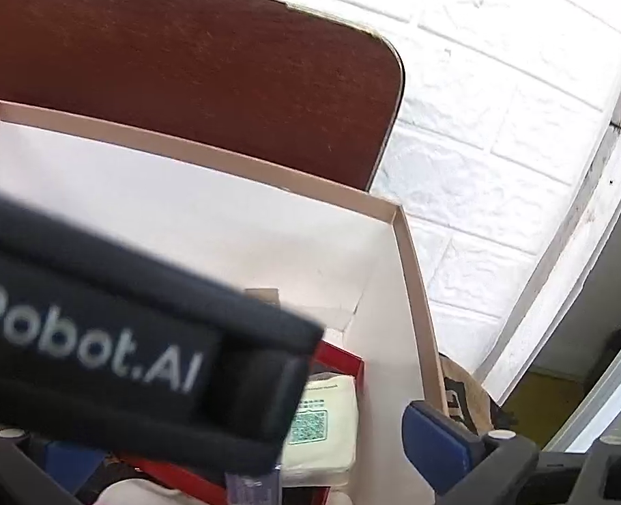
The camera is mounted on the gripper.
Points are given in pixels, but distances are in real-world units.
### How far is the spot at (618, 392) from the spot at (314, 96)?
Roughly 47.9 cm.

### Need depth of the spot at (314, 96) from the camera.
32.9 cm from the camera.

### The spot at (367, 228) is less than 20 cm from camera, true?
no

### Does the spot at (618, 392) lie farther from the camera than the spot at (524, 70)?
yes

